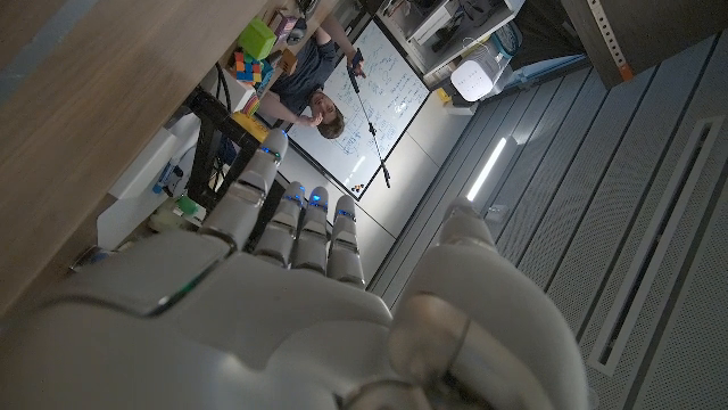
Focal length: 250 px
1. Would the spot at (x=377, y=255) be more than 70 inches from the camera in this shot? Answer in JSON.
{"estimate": true}
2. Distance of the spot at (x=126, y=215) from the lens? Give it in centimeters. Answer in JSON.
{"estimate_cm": 64.1}
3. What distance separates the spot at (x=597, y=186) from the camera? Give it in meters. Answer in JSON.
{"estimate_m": 1.371}
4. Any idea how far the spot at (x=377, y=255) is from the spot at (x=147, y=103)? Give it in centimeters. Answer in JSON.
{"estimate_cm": 230.8}
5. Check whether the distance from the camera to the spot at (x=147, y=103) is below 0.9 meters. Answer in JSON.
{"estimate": true}
